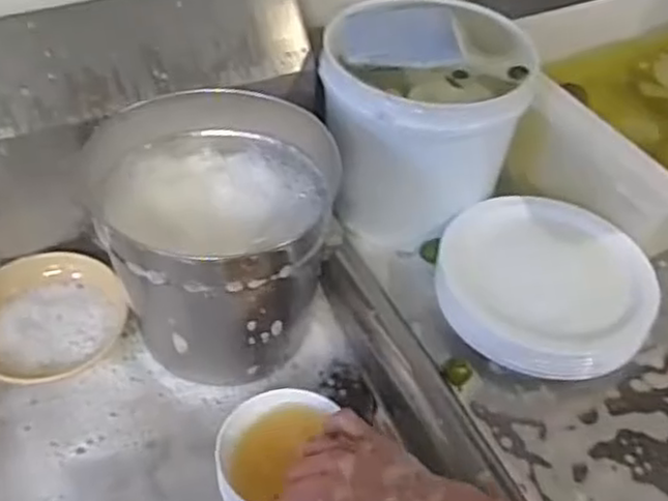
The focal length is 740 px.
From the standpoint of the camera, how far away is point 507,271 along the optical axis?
0.672 meters

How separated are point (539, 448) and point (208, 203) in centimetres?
33.7

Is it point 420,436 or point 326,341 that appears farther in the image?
point 326,341

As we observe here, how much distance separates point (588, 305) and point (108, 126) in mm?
444

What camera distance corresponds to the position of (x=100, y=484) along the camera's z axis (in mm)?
600

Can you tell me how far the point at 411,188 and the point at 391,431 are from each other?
232mm

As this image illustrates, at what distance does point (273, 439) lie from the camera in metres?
0.568

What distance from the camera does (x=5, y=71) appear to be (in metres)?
0.603

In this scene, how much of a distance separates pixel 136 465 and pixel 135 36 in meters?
0.369

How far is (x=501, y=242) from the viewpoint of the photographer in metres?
0.687

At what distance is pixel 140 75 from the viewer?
0.642 meters

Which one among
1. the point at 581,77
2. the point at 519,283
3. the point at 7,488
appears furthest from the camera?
the point at 581,77

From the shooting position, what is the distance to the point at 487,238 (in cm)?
68.8

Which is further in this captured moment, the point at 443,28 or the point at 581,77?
the point at 581,77

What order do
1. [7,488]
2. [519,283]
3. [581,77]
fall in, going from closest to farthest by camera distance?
[7,488]
[519,283]
[581,77]

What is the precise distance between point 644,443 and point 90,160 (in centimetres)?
51.5

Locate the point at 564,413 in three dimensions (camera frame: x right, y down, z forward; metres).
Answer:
(0.192, 0.136, 0.626)

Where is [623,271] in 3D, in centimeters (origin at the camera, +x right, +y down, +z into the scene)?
(26.1, 1.9, 67.7)

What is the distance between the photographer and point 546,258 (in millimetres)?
678

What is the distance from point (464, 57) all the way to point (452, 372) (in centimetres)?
27.8

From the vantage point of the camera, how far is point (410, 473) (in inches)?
19.21

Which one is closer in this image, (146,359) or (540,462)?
(540,462)

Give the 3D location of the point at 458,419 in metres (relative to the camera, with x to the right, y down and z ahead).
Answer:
(0.101, 0.138, 0.607)
